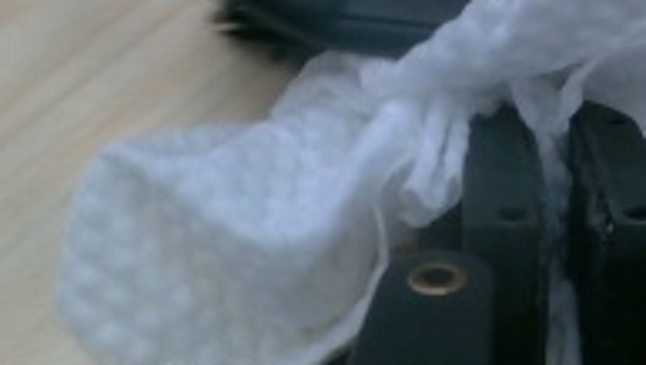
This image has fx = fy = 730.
Depth of the white wet wipe at column 269, row 219 from the viewer in m?
0.09 m.

Depth of the spot at column 45, row 293 from the viewer in m?
0.11 m.

which is deeper the spot at column 15, row 75 or the spot at column 574, row 45
The spot at column 15, row 75.

how far between the white wet wipe at column 269, row 219 and the spot at column 480, row 159
[m]
0.03 m.

Relative to the camera, is the spot at column 399, row 309 farther off than the spot at column 18, row 353?
Nope.

